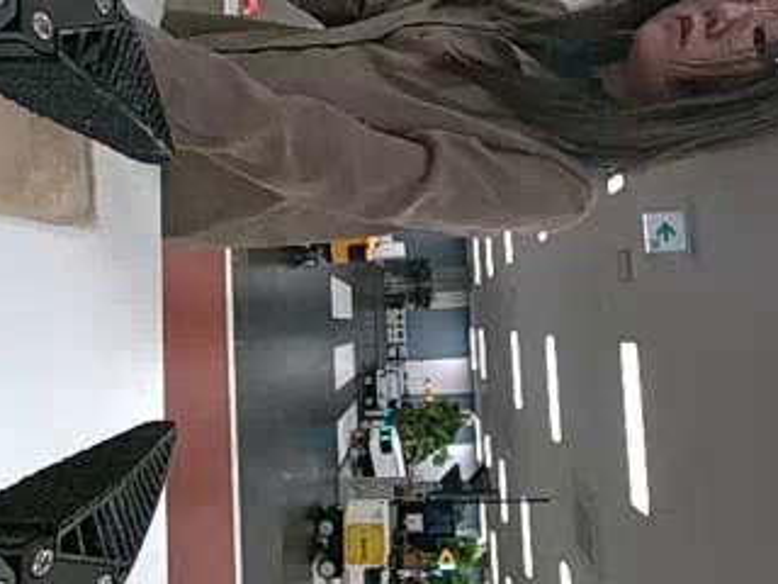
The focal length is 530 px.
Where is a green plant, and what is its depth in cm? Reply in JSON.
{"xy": [429, 424], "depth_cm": 922.0}
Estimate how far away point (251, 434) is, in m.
3.51
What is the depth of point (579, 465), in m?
5.51
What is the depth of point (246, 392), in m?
3.44
